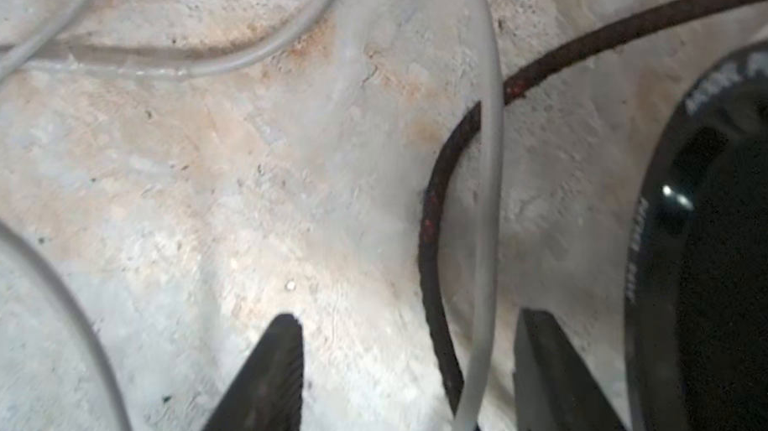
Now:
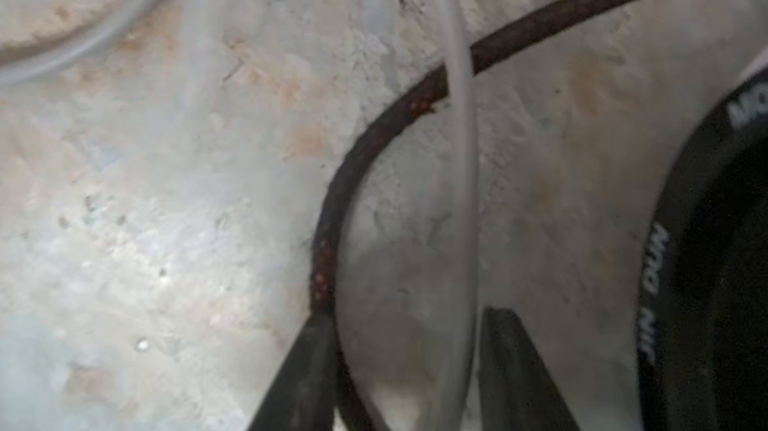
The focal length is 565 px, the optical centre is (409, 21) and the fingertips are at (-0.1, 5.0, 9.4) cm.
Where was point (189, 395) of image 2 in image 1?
[322, 329]
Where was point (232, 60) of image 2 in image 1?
[370, 67]
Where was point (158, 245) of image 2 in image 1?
[307, 206]
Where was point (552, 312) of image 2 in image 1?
[619, 289]
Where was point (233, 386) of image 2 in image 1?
[357, 325]
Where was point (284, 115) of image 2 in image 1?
[407, 110]
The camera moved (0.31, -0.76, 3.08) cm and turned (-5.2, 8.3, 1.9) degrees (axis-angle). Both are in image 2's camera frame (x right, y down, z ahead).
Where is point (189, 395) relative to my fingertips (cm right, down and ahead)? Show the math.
In image 1: (322, 329)
Lens distortion: small
Corrected for the turn = (322, 329) rotated by (5.2, -8.3, -1.9) degrees = (251, 278)
Shift in y = 278 - 395 = -117 px
Pixels from centre = 278 - 21 = 257 px
Depth = (focal length × move down - pixels from centre × move ahead) / shift = (565 × (-0.76) - 257 × 3.08) / (-117) = (-429.4 - 791.56) / (-117) = -1220.96 / (-117) = 10.4 cm
Right of the camera ≈ -4.0 cm
Down from the camera ≈ 6.4 cm
From the fingertips = (right, down, depth) - fingertips = (-4.0, 6.4, 10.4) - (-0.1, 5.0, 9.4) = (-3.9, 1.4, 1.0) cm
Would the fingertips close on that exact spot? maybe
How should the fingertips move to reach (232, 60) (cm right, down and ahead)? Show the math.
In image 1: (370, 67)
Lens distortion: small
Corrected for the turn = (370, 67) rotated by (5.2, -8.3, -1.9) degrees = (287, 19)
Shift in x = 287 - 232 = 55 px
Pixels from centre = 287 - 409 = -122 px
Depth = (focal length × move right - pixels from centre × move ahead) / shift = (565 × 0.31 - (-122) × 3.08) / 55 = (175.15 - (-375.76)) / 55 = 550.91 / 55 = 10.0 cm
Right of the camera = (x - centre x) × depth / focal length = (232 - 409) × 10.0 / 565 = -3.1 cm
Down from the camera = (y - centre y) × depth / focal length = (60 - 21) × 10.0 / 565 = 0.7 cm
From the fingertips = (right, down, depth) - fingertips = (-3.1, 0.7, 10.0) - (-0.1, 5.0, 9.4) = (-3.0, -4.3, 0.6) cm
Would the fingertips close on that exact spot? no
